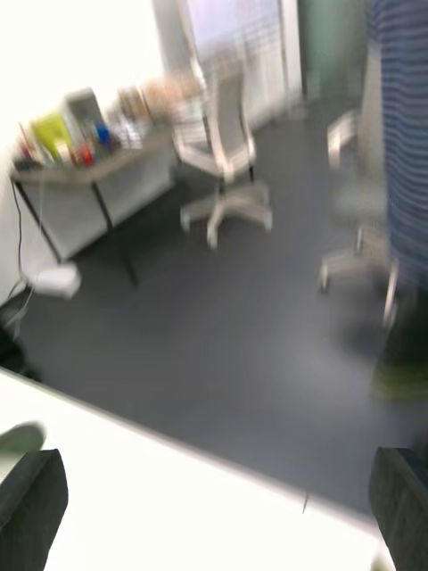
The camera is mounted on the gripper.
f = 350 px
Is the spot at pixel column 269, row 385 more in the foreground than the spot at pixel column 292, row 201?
yep
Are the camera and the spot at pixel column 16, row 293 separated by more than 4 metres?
nope
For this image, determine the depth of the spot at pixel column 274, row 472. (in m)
1.08
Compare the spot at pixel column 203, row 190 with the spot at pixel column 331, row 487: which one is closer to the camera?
spot at pixel column 331, row 487
